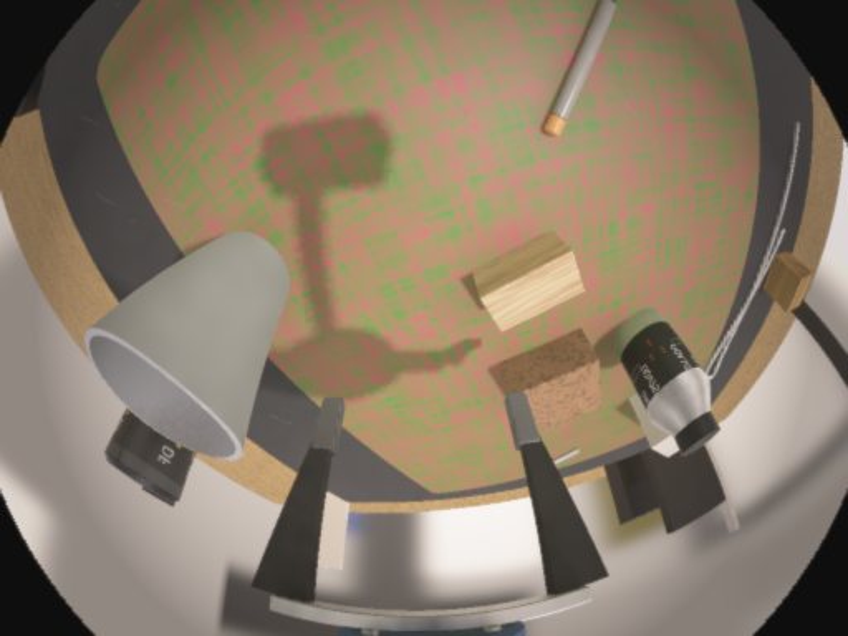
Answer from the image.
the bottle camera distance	12.2 centimetres
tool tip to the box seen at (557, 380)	8.4 centimetres
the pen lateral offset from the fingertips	Right by 6.5 centimetres
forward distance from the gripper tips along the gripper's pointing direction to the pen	3.6 centimetres
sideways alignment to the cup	Left by 7.2 centimetres
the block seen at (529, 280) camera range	12.0 centimetres
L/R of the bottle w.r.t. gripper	Right
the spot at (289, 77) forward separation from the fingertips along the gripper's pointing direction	4.5 centimetres
